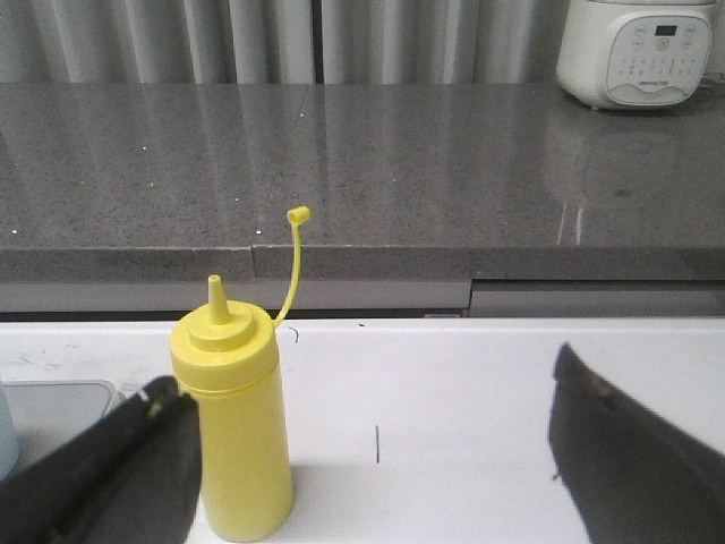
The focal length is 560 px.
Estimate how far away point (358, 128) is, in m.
0.868
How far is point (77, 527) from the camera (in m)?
0.073
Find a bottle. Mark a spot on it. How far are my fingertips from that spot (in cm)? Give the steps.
Where the fingertips would meet: pixel (373, 412), depth ≈ 11.7 cm
Bottle: pixel (224, 354), depth ≈ 31.3 cm
Ahead = object depth - fingertip depth = 31.3 - 11.7 = 19.6 cm
Right of the fingertips ≈ -7.8 cm
Down from the fingertips ≈ 2.1 cm
Total distance = sqrt(ahead^2 + right^2 + down^2) = sqrt(19.6^2 + (-7.8)^2 + 2.1^2) = 21.2 cm
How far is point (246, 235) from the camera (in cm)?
57.5
